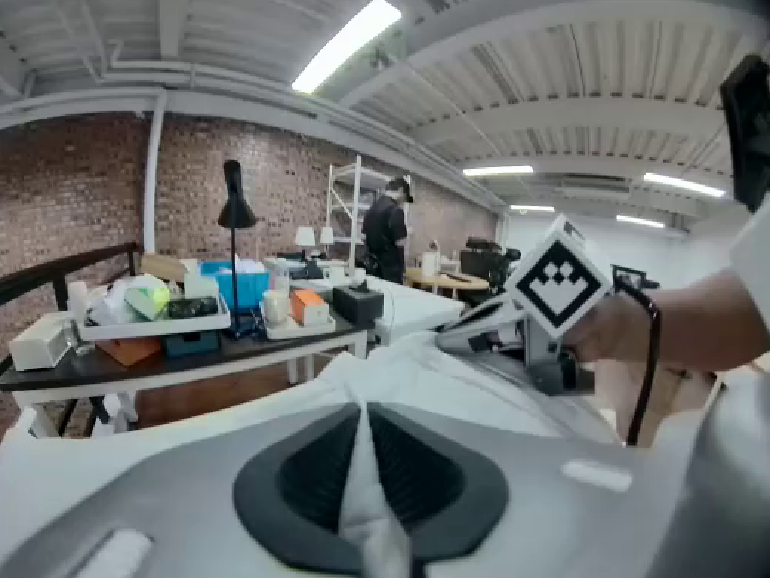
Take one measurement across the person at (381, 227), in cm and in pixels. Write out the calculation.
Actual span ≈ 36.6 cm
Opposite edges: (362, 225), (407, 230)
Apparent span = sqrt((407 - 362)^2 + (230 - 225)^2) = 45 px
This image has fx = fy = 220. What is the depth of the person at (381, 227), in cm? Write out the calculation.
Distance from the camera = focal length * actual span / apparent span = 220 * 36.6 / 45 = 178.9 cm
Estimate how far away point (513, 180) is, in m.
4.356
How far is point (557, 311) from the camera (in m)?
0.138
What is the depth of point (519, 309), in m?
0.183
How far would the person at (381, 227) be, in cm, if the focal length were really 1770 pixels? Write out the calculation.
Distance from the camera = focal length * actual span / apparent span = 1770 * 36.6 / 45 = 1439.6 cm
